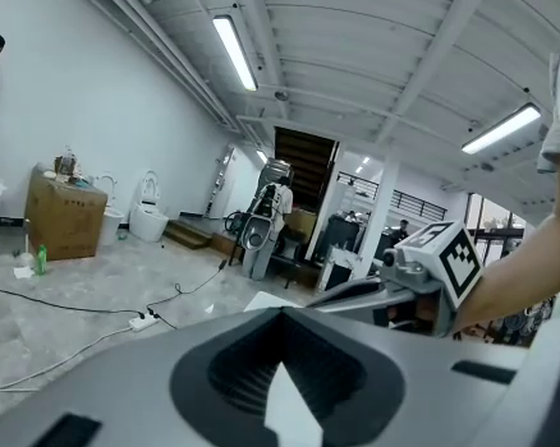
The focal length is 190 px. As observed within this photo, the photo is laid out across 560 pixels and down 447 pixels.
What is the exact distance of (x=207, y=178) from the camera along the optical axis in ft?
14.206

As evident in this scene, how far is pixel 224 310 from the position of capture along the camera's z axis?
1648 mm

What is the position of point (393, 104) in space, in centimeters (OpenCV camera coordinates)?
(155.9, -162.4, 215.8)

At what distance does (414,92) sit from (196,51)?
9.675 ft

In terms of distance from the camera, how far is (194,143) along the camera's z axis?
3453mm

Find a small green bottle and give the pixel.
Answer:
[38, 259]

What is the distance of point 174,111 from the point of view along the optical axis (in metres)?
2.630

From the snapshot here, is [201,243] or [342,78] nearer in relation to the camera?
[342,78]

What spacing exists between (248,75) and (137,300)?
269.9 centimetres

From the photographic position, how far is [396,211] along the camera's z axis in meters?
8.094

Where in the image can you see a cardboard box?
[64,215]

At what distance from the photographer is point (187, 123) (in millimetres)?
3029

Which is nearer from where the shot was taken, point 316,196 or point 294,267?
point 294,267

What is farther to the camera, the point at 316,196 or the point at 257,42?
the point at 316,196

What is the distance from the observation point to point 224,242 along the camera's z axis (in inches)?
134.64

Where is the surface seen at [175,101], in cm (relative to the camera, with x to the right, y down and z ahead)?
(-169.0, -196.8, 256.4)

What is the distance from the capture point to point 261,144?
15.689ft

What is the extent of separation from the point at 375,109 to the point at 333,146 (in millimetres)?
1741

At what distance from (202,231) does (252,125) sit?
2.556 meters
